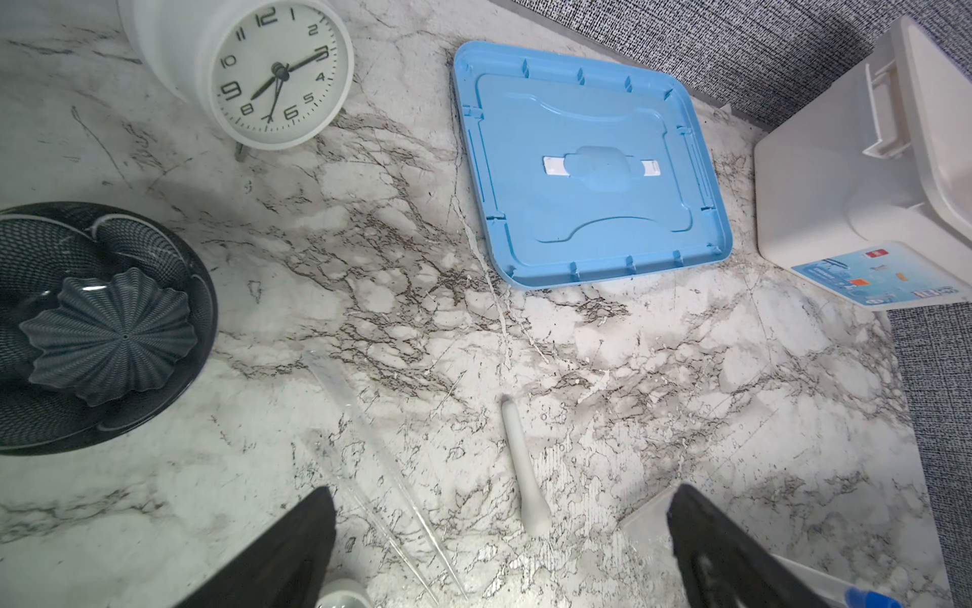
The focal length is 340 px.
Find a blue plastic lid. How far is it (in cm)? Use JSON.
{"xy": [599, 195], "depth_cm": 37.5}
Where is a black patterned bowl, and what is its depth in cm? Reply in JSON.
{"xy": [106, 286], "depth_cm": 19.8}
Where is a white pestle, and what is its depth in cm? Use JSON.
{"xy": [534, 509], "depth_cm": 26.7}
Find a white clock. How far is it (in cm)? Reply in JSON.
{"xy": [258, 60], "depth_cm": 20.5}
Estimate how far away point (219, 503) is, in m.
0.213
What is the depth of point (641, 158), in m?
0.411
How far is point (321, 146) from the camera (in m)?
0.280
